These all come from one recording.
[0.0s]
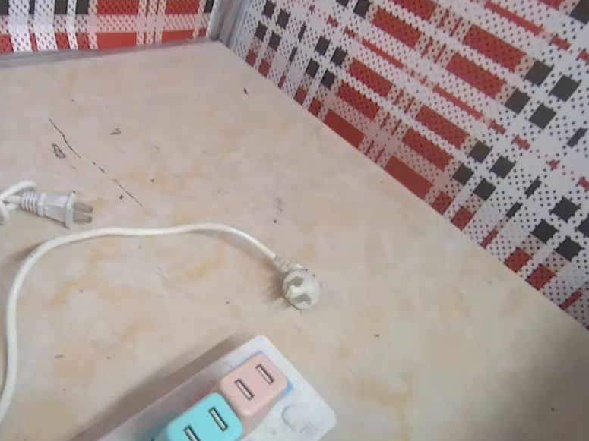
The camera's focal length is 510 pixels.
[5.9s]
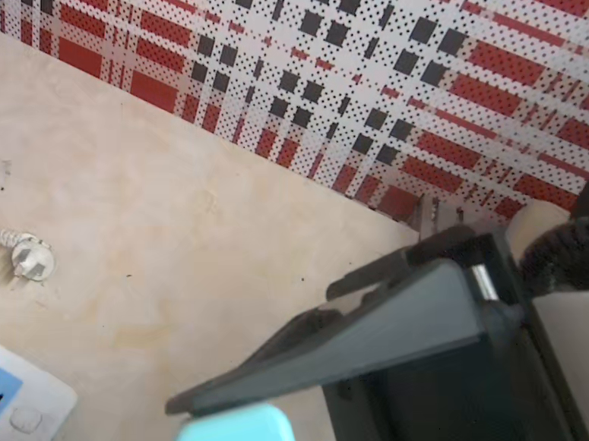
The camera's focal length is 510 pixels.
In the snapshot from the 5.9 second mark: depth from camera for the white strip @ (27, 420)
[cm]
About 27.2 cm
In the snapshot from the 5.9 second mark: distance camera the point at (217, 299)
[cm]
About 43.5 cm
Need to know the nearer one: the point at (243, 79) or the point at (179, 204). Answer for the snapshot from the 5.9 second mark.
The point at (179, 204)
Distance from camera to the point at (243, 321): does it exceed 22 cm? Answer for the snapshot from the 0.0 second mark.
Yes
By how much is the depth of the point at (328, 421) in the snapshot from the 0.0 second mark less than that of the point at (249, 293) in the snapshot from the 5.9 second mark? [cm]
10.1 cm
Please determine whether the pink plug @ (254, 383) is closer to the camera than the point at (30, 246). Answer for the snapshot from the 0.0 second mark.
Yes
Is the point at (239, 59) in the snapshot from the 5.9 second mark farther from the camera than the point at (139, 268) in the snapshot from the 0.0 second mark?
Yes
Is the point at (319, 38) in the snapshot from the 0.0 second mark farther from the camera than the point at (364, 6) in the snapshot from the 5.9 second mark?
Yes
